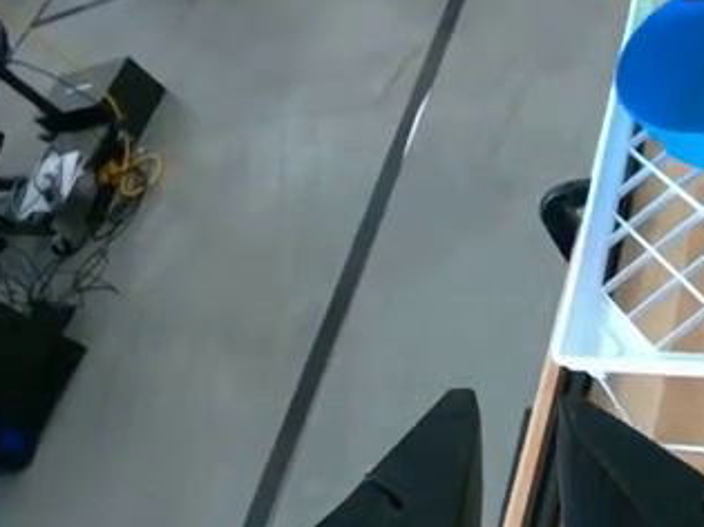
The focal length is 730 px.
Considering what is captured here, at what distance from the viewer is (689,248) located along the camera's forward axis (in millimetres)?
525

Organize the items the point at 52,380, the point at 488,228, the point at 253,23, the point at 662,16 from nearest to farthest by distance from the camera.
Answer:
the point at 662,16, the point at 488,228, the point at 52,380, the point at 253,23

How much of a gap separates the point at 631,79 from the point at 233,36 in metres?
3.120

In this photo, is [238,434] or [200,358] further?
[200,358]

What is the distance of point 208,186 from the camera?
2747mm

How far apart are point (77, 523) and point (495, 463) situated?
1.328 m

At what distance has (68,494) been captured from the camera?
2.255 meters

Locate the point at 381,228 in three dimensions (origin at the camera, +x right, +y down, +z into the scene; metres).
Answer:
(0.089, -0.096, 2.063)

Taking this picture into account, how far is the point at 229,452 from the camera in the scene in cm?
194.2

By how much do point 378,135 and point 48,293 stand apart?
4.916ft

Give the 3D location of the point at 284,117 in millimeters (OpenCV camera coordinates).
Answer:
(-230, -526, 2708)

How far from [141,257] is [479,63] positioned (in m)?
1.395

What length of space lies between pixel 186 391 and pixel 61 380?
612 millimetres

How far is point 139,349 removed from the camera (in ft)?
8.009

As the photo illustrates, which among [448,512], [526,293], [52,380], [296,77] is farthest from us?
[296,77]

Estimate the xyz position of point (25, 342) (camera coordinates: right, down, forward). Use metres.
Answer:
(-1.034, 0.260, 2.482)

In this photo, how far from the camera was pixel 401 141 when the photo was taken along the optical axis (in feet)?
7.298

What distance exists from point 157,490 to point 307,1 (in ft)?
6.732

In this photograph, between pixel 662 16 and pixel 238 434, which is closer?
pixel 662 16

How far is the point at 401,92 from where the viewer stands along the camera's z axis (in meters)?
2.367

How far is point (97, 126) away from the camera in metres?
3.289

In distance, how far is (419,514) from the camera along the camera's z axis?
68 millimetres

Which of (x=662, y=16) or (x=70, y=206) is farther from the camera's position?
(x=70, y=206)
